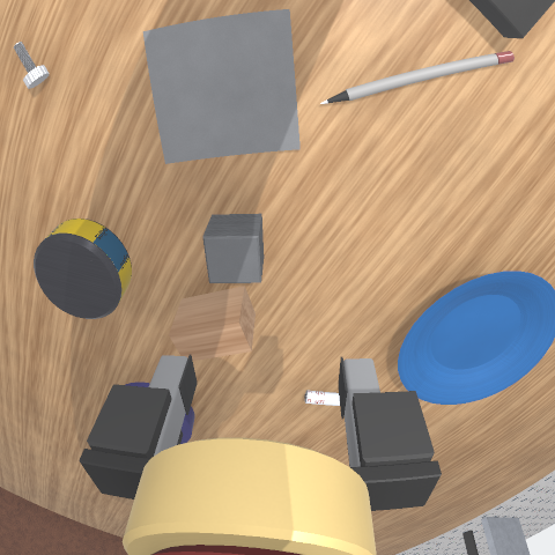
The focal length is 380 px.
1. How far left or right, up or down, and forward or back must the fingertips move to reach the bolt (inches)? Answer in a sentence.
Relative to the jaws and in their own frame, the bolt is 7 in left, 5 in up and 5 in forward.
2. Looking at this frame, how far are the fingertips from the block @ 234,249 (inches)? Answer in a sentence.
The block @ 234,249 sits 5 in from the gripper's fingertips.
3. how much to nudge the hand left or right for the plate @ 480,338
Report lengths in inches. Answer in a sentence.
Lining my fingers up with the plate takes a sideways move of 8 in right.
4. How much further along its pointing direction must the tool tip go to reach the level of the tile @ 224,86 (inches)? Answer in a sentence.
For the fingertips to be even with the tile @ 224,86, the arm must advance 6 in.
5. What distance is the battery from the robot's fingertips (inches)? Answer in a sentence.
From the end effector fingertips to the battery it is 10 in.
6. Is the pen less than 4 in from the gripper's fingertips?
No
7. How far to go forward till I'm level with the can (inches)? Answer in a sentence.
For the fingertips to be even with the can, the arm must advance 5 in.
